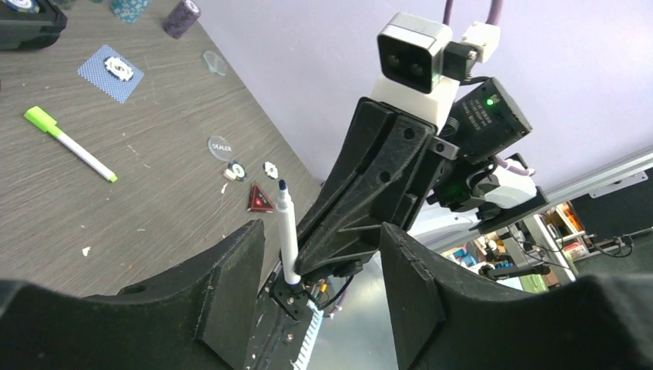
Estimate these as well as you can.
left/right shift for the neon green cap seen at (37, 116) (millimeters; positive means right) = -304
TCP lateral offset to the white pen seen at (284, 202) (millimeters; use signs: + is right) = -18
fingertip plane to the neon green cap seen at (37, 116) (millimeters) = 199
